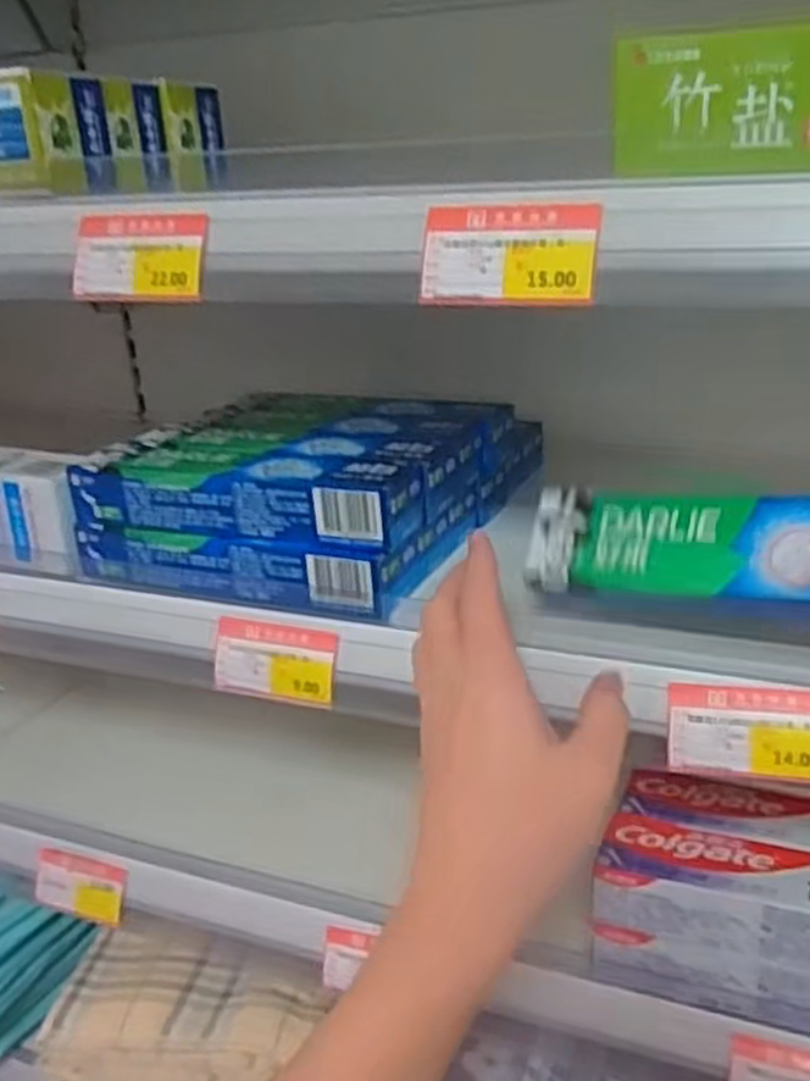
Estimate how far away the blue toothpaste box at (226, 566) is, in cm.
50.6
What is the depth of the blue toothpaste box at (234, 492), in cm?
49.8
